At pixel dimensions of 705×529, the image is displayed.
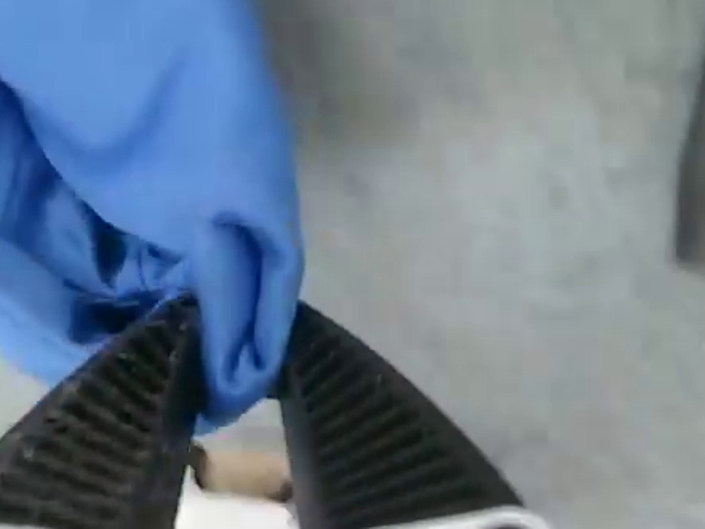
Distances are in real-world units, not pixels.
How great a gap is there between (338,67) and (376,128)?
0.021 metres

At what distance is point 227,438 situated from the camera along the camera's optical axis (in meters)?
0.270

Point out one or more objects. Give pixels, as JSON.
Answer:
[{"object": "blue shirt", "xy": [103, 63]}]

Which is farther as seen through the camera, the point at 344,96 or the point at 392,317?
the point at 392,317

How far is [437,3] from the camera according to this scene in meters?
0.188

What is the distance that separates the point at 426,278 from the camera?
0.234 metres

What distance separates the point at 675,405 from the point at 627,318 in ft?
0.142

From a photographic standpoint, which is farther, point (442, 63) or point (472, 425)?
point (472, 425)

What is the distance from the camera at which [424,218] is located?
0.222 m

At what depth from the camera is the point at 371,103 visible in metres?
0.201

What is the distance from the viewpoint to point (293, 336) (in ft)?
0.408

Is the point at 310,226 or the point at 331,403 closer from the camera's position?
the point at 331,403

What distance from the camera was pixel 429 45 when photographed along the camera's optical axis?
193 millimetres

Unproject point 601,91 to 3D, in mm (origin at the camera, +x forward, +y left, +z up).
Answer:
(202, -67, 47)

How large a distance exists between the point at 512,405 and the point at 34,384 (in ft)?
0.551

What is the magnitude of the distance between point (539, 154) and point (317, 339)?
117mm

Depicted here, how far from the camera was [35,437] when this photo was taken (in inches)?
3.56

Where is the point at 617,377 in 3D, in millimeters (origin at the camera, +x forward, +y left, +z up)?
(257, -88, -37)
